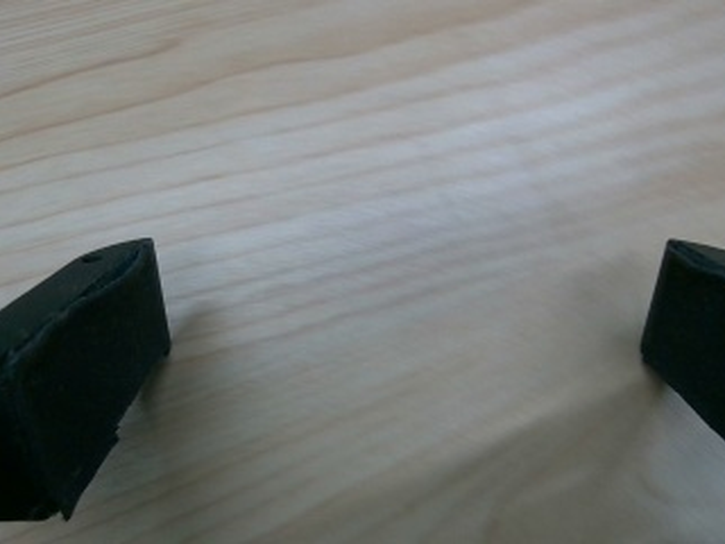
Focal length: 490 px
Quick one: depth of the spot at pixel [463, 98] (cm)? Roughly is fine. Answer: roughly 14 cm
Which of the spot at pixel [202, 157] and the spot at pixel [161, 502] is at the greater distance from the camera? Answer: the spot at pixel [202, 157]
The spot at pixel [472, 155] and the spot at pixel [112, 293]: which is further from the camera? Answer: the spot at pixel [472, 155]
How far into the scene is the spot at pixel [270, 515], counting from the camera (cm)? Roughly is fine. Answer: roughly 10 cm
